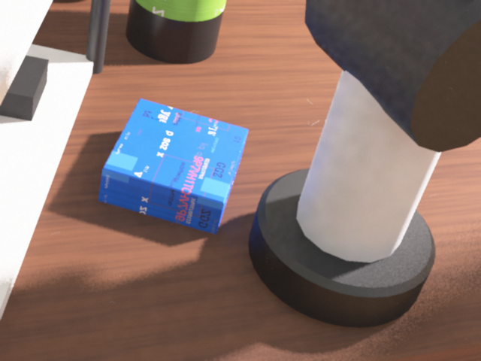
Input: Estimate how far from the lens the box @ (173, 166) is. Answer in millimetres. Tell me briefly.
Output: It's 554 millimetres away.
Input: Estimate how far from the lens point (27, 168) is. Answer in millimetres. Tell me briefly.
Output: It's 551 millimetres away.
Input: Estimate how far from the lens point (1, 259) is. Answer in millimetres. Tell me briefly.
Output: It's 489 millimetres away.
Input: Estimate how far from the lens point (354, 101) is. Answer in millimetres. Tell me briefly.
Output: It's 455 millimetres away.
Input: Estimate how far from the lens point (252, 152) is. Answer in millimetres. Tell me briefly.
Output: It's 629 millimetres away.
Input: Estimate how far from the lens point (358, 239) is. Answer in millimetres. Tell me briefly.
Output: It's 499 millimetres away.
Input: Point (467, 251) is how far from the camera, in millimetres? Tell me briefly.
Output: 593 millimetres from the camera.
